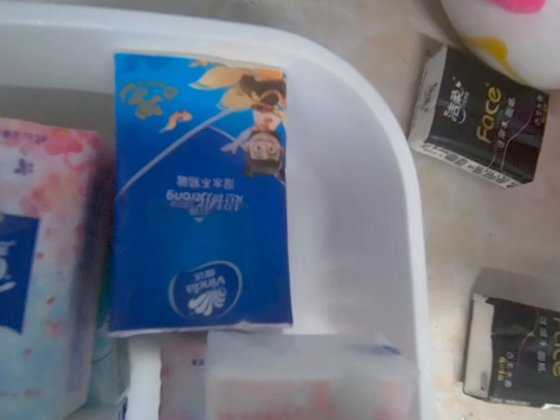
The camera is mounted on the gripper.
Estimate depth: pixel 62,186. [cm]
10.1 cm
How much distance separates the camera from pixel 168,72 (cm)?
11.5 cm
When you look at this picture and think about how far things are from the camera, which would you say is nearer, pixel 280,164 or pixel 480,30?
pixel 280,164
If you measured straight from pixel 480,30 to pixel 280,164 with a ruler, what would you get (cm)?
11.4 cm
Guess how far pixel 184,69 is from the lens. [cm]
11.5 cm
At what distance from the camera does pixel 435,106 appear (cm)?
17.2 cm
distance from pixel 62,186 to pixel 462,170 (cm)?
18.2 cm
